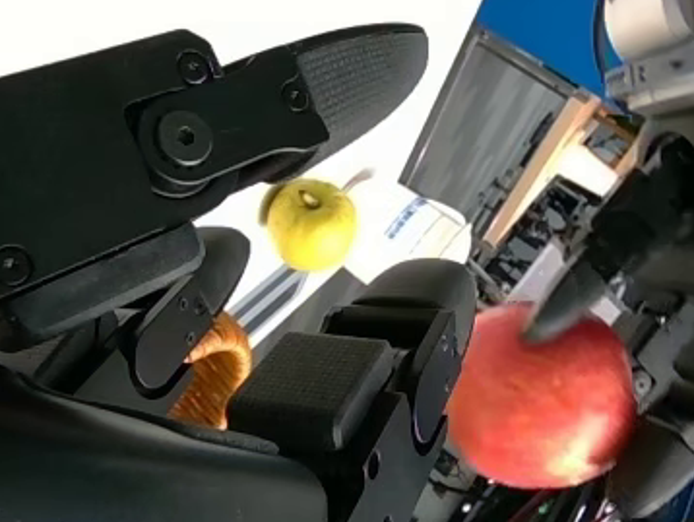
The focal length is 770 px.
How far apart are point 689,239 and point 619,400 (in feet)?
0.231

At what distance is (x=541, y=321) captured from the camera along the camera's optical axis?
12.21 inches

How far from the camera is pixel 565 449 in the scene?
1.024 feet

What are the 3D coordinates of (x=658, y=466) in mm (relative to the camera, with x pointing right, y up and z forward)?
(121, -80, 298)

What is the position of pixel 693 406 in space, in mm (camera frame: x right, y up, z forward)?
(136, -57, 302)

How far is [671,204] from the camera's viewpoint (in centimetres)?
30.3

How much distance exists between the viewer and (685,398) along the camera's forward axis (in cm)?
30.5

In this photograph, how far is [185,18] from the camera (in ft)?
1.046

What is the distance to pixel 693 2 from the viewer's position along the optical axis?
10.94 inches

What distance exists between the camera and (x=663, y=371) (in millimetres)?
317

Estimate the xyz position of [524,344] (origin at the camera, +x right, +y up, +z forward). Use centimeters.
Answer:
(7.3, -3.5, 31.7)

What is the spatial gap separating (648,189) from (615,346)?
6.5 cm

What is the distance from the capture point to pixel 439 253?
562 millimetres

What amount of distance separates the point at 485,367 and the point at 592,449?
0.175 ft

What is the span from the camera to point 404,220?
0.559 meters
